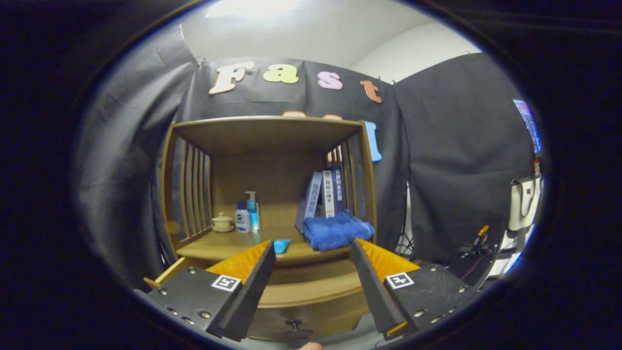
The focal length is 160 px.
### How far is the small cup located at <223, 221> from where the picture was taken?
roughly 51.7 centimetres

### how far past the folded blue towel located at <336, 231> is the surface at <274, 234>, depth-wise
roughly 16.5 centimetres

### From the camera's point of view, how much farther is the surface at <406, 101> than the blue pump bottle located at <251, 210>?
roughly 53.0 centimetres

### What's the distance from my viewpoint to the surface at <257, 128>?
roughly 41.8 centimetres

